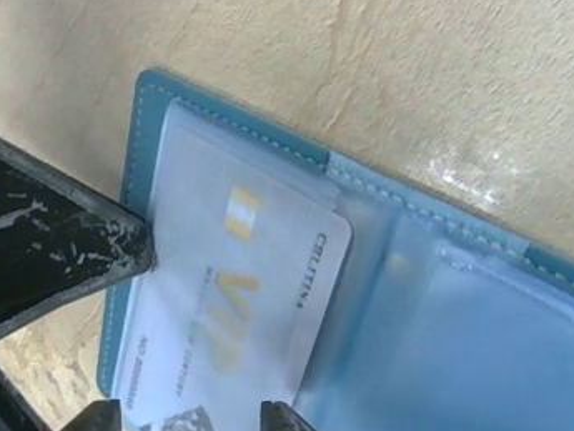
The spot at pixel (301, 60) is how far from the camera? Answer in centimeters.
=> 15.5 centimeters
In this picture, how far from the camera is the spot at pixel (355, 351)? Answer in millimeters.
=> 154 millimeters
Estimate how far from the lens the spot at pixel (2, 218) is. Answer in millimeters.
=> 150 millimeters
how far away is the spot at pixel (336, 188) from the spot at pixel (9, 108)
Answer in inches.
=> 4.9 inches
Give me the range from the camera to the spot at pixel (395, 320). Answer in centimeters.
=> 14.7 centimeters
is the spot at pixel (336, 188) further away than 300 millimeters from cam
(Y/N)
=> N
